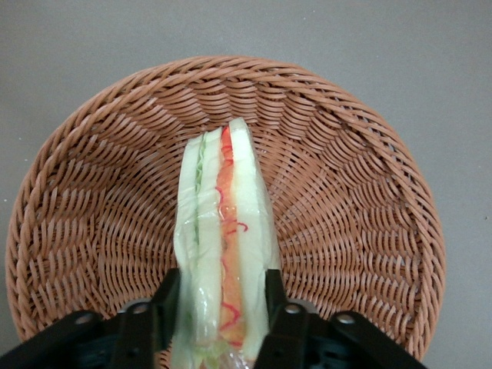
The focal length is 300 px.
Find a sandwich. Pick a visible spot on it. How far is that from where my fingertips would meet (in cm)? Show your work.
Where the fingertips would meet: at (225, 284), depth ~ 16.3 cm
Sandwich: at (224, 254), depth ~ 14.8 cm
Forward = object depth - fingertip depth = 14.8 - 16.3 = -1.5 cm
Right of the fingertips ~ 0.1 cm
Down from the fingertips ~ -1.9 cm
Straight-line distance = sqrt(forward**2 + right**2 + down**2) = sqrt((-1.5)**2 + 0.1**2 + (-1.9)**2) = 2.4 cm
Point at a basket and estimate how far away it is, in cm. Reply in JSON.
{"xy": [361, 231], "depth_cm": 23.8}
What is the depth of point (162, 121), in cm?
21.0
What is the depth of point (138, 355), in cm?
8.5
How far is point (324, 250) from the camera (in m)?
0.237
